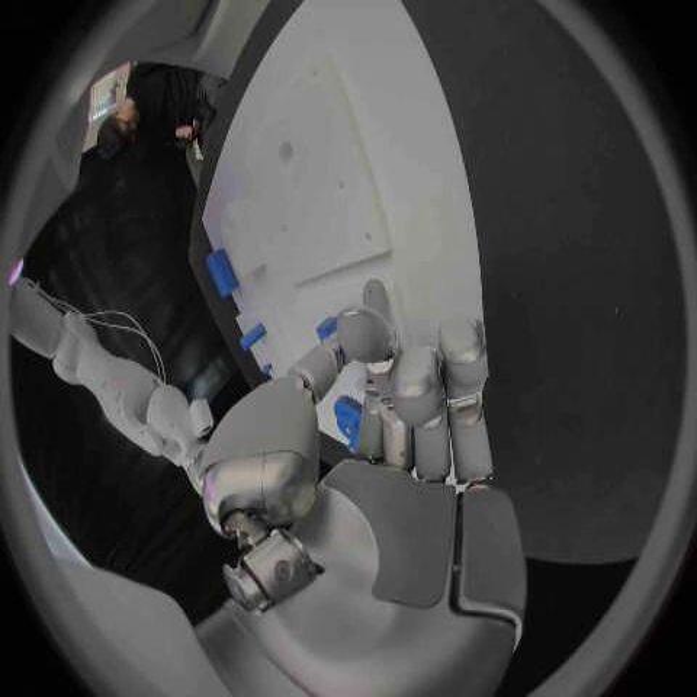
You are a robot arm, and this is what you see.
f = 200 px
the depth at the board at column 312, row 174? In millimeters, please.
About 111 mm
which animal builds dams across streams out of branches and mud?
a beaver
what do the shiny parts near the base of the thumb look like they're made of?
silvery metal
Tell me the distance from the camera to the spot at column 391, row 222. In millimeters, please.
About 108 mm
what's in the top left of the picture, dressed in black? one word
person
Checking: how far is the spot at column 250, row 334 from my camera right now? In millimeters, please.
About 245 mm
How long would a straight line from the board at column 312, row 174 to the spot at column 357, row 285 be? In millimeters, please.
About 71 mm
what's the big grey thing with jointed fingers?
a robot hand
